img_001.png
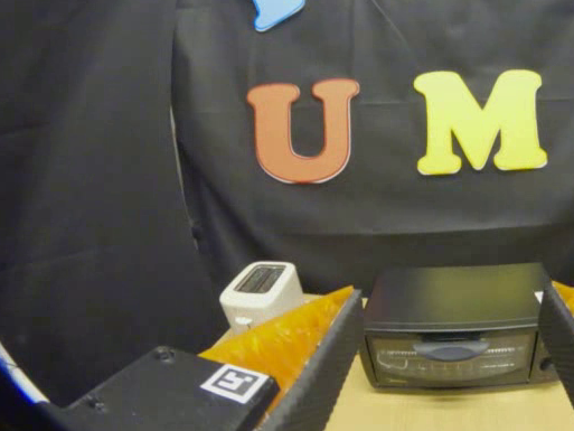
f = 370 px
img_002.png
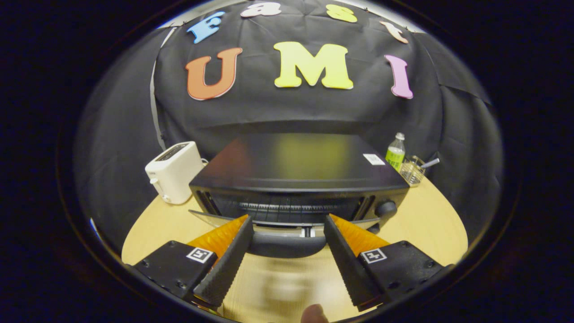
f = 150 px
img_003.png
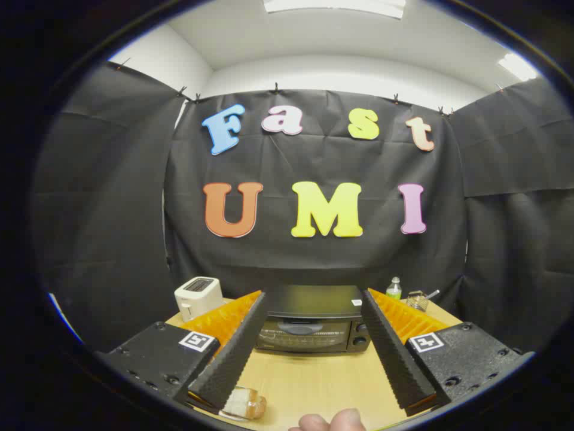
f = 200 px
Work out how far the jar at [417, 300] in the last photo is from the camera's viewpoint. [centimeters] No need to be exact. about 58 centimetres
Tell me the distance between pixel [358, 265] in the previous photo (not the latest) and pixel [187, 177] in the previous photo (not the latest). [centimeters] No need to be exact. about 49 centimetres
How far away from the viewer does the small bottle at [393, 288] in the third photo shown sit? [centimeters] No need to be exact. about 58 centimetres
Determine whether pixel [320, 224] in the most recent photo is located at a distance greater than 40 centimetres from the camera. yes
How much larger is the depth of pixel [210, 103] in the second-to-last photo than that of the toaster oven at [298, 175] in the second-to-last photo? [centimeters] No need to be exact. about 36 centimetres
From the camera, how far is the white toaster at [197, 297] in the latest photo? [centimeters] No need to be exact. about 54 centimetres
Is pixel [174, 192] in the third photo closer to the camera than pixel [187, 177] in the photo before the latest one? no
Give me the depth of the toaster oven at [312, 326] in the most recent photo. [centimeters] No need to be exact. about 38 centimetres
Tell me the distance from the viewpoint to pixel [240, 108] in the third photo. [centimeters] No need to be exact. about 103 centimetres
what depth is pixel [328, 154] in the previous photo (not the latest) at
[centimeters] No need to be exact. about 24 centimetres
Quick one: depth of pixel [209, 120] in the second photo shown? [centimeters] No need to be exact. about 58 centimetres
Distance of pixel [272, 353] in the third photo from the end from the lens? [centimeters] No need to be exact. about 11 centimetres
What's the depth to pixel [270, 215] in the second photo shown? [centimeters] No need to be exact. about 31 centimetres
